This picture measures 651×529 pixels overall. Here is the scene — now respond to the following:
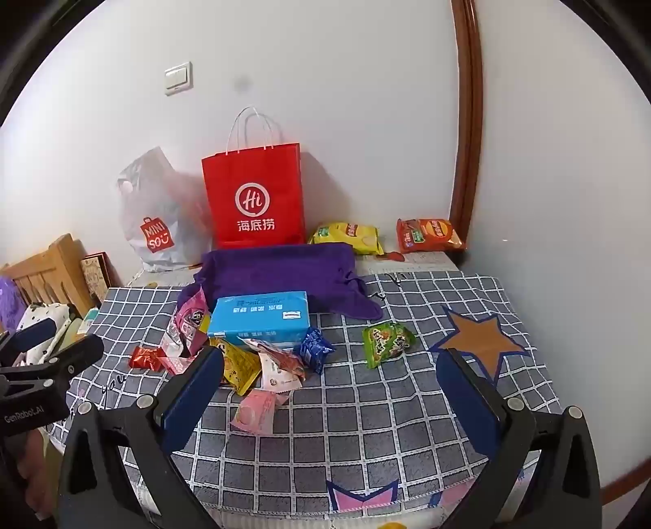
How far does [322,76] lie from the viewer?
485 millimetres

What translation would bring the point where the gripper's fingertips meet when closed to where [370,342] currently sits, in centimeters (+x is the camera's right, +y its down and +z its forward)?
(6.1, 6.5, 25.0)

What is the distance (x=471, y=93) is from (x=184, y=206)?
2.705 ft

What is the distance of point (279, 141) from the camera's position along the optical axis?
57.6 cm

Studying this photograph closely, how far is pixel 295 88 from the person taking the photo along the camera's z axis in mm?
499

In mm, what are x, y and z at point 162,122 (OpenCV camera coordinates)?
(-470, -432, 486)

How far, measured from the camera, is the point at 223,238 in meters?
0.604

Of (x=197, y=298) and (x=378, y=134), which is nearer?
(x=197, y=298)

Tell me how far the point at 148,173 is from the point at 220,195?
0.632 feet

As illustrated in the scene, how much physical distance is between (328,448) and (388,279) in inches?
14.28

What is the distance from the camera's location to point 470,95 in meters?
0.479

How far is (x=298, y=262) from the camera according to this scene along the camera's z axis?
0.590 meters

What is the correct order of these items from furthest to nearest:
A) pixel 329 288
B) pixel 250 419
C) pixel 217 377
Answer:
pixel 329 288
pixel 250 419
pixel 217 377

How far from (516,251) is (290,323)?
0.528 metres

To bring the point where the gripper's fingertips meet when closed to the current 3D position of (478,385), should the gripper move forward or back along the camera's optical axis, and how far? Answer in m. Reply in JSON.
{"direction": "back", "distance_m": 0.060}

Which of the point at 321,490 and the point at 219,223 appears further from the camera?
the point at 219,223

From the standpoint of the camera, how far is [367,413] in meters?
0.282

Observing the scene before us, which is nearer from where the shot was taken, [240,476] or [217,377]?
[217,377]

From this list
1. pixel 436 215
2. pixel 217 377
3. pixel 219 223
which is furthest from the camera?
pixel 436 215

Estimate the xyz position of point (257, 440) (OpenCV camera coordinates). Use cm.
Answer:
(-8.9, 20.0, 25.0)

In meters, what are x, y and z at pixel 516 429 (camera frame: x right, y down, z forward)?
(0.054, 0.044, 0.047)

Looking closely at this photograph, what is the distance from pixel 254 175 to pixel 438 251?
20.34 inches

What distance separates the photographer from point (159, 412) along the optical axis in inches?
2.19

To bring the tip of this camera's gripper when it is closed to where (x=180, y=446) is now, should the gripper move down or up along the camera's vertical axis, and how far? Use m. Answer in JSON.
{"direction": "down", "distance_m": 0.020}

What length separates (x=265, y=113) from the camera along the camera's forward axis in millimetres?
528

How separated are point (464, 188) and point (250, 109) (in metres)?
0.636

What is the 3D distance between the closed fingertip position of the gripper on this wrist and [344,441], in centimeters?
20.3
